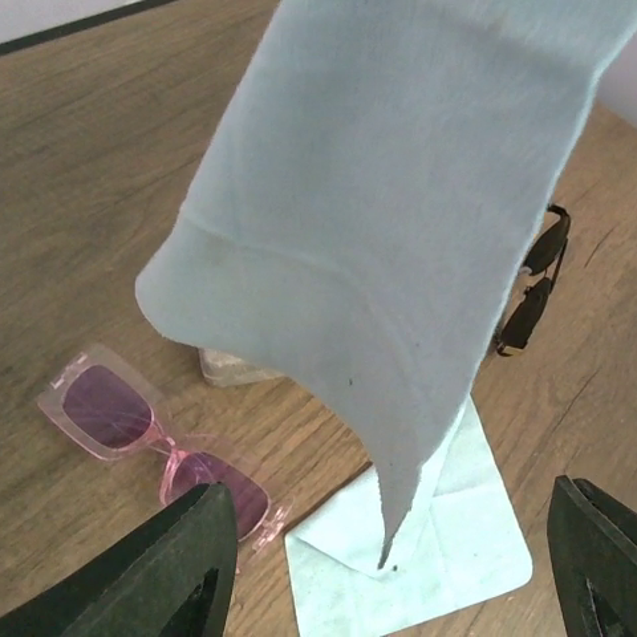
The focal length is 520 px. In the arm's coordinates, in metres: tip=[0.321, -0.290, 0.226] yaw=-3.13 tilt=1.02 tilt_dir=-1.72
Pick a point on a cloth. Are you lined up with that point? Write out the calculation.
Cloth: at (459, 554)
Spot straight below the gripper: (293, 603)
Gap right in the image ≈ 0.094 m
Gap up in the image ≈ 0.027 m
Image right, in the arm's axes = (cos(yaw), sin(yaw)) = (cos(-3.13), sin(-3.13)) = (-1.000, -0.012)
Image up, in the arm's axes = (-sin(yaw), cos(yaw)) = (0.012, -1.000)
Move = gap right * image right + gap up * image up = 0.094 * (-1.000, -0.012) + 0.027 * (0.012, -1.000) = (-0.094, -0.028) m
Target = tip + move = (0.321, -0.290) + (-0.094, -0.028) = (0.227, -0.318) m
Length of the move = sqrt((-0.094)^2 + (-0.028)^2) = 0.098 m
Lined up (within 0.02 m)? 0.098 >= 0.02, so no
